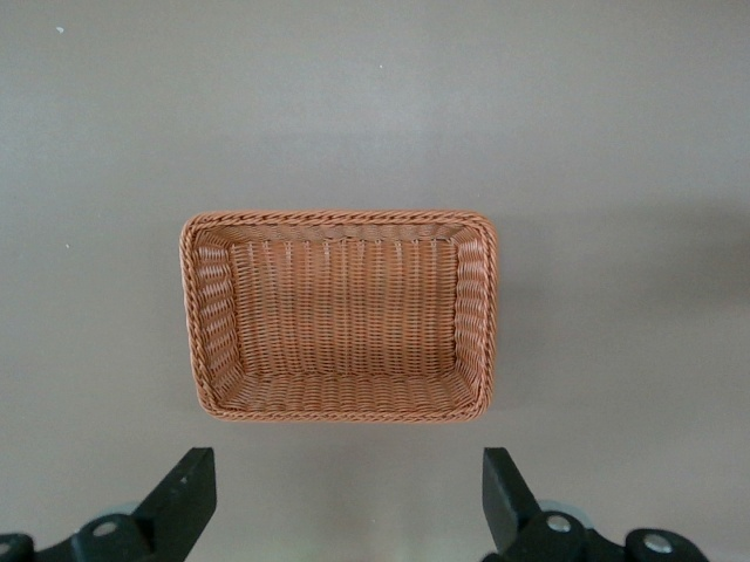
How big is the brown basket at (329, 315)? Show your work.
True size ≈ 33.7 cm
Edges: (188, 316), (495, 316)
Apparent size = 495 - 188 = 307 px
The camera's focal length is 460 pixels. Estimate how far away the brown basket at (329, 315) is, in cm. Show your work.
Distance = focal length * true size / apparent size = 460 * 33.7 / 307 = 50.5 cm
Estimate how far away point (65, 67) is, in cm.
50.9
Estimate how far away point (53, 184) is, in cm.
53.6
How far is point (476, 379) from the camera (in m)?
0.521
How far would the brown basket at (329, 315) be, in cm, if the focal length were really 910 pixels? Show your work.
Distance = focal length * true size / apparent size = 910 * 33.7 / 307 = 99.9 cm
